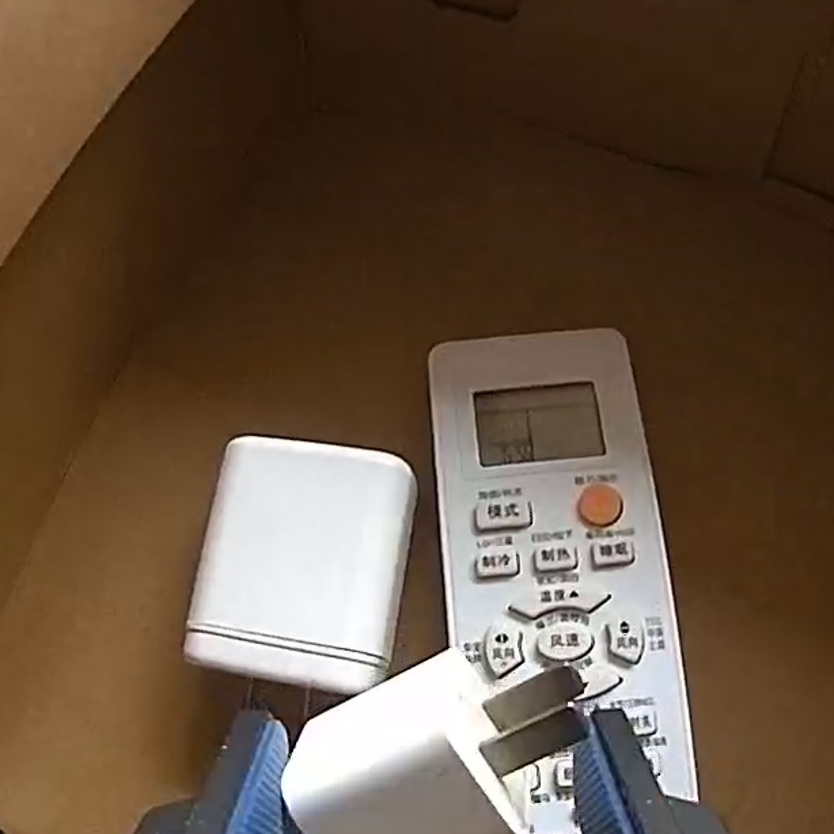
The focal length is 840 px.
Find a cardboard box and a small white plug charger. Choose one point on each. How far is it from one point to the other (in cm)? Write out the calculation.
Cardboard box: pixel (391, 56), depth: about 21.2 cm
Small white plug charger: pixel (391, 778), depth: about 11.0 cm
Offset across the image: about 16.7 cm
Depth offset = 21.2 - 11.0 = 10.2 cm
Distance = sqrt(offset across the image^2 + depth offset^2) = sqrt(16.7^2 + 10.2^2) = 19.6 cm
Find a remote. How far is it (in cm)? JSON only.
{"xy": [542, 473], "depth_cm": 17.9}
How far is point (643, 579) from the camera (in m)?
0.17
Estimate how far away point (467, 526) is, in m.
0.18
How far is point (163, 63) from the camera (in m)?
0.16
